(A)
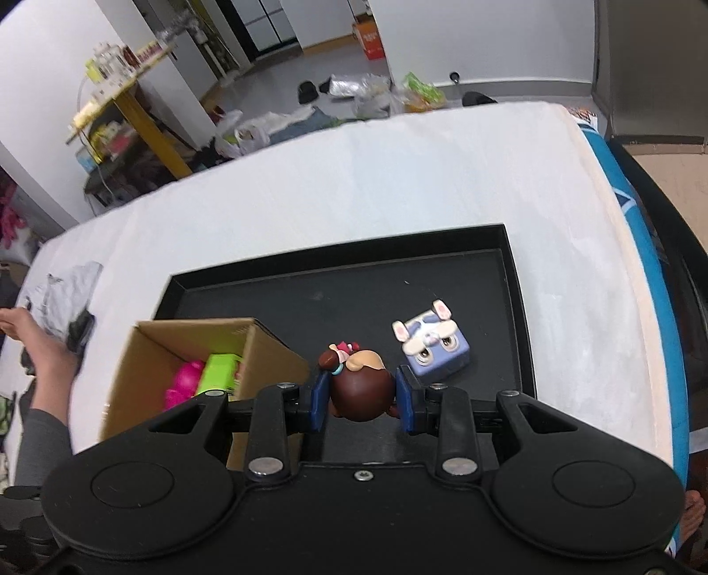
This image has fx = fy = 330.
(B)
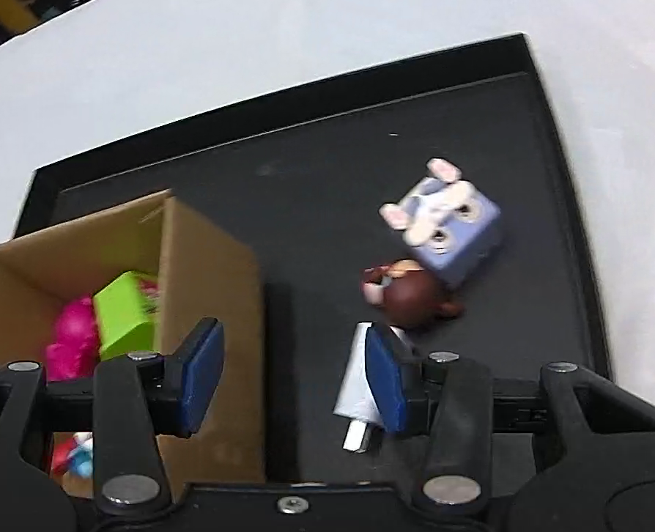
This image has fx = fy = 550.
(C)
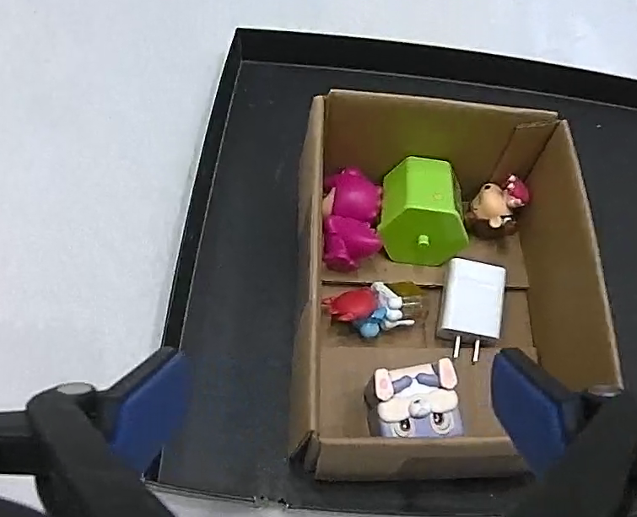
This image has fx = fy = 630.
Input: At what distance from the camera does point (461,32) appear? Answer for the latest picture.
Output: Approx. 0.533 meters.
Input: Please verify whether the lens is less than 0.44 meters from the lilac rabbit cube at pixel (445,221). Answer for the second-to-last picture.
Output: Yes.
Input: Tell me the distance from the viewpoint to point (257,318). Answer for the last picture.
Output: Approx. 0.396 meters.
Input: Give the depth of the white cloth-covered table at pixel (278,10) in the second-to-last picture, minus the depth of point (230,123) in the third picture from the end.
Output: -0.864 meters.
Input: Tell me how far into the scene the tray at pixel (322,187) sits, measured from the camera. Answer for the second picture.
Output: Approx. 0.349 meters.
